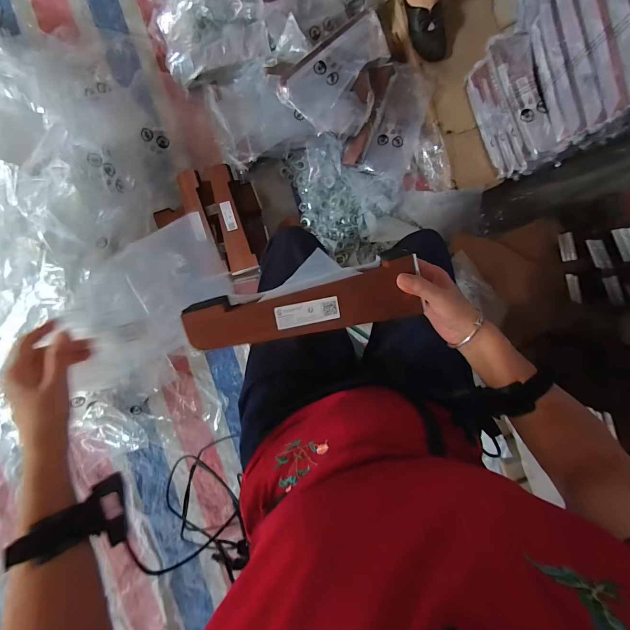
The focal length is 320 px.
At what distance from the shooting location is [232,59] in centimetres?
89.2

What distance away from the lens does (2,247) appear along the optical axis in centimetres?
76.6

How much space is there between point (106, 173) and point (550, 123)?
3.562ft

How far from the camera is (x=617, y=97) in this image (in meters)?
0.593

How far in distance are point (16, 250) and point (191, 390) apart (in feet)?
1.840

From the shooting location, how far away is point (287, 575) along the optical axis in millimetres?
217

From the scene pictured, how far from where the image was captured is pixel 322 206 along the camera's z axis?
99.3cm

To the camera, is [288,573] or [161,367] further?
[161,367]

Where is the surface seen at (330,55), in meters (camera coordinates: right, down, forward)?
(0.039, -0.644, 0.769)

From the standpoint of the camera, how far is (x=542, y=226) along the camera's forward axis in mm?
880

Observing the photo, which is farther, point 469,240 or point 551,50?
point 469,240

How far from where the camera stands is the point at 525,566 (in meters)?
0.201

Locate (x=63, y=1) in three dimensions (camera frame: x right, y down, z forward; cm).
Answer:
(-71.6, -89.8, 89.4)

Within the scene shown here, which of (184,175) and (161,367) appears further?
(161,367)

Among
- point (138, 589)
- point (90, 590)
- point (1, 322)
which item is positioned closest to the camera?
point (90, 590)

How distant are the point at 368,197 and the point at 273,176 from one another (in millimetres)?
305

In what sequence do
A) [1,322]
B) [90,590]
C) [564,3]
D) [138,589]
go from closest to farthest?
[90,590], [564,3], [1,322], [138,589]

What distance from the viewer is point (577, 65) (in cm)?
64.0

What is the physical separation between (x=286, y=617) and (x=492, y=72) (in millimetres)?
1071

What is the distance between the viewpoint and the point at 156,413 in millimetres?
999

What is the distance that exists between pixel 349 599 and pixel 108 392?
932 mm

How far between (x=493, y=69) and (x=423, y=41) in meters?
0.245

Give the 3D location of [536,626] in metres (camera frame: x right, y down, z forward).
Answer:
(0.115, 0.161, 0.170)
